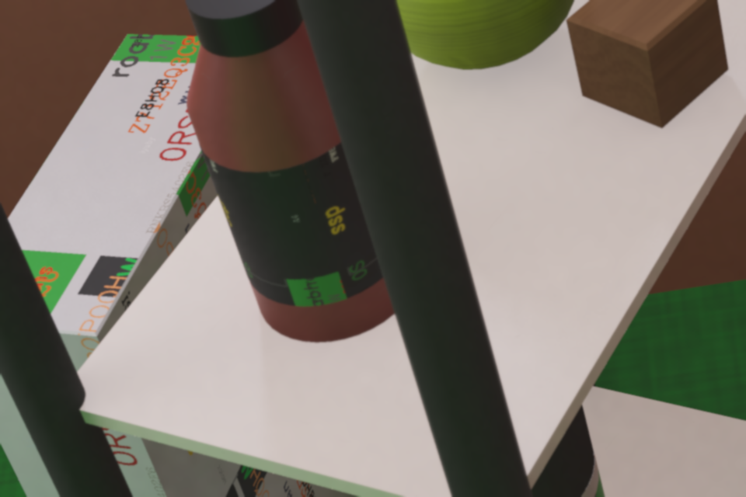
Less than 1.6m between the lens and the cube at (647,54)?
yes
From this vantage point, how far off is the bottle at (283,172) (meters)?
0.608m
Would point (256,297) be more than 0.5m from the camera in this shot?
yes
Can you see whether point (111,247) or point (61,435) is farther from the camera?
point (111,247)
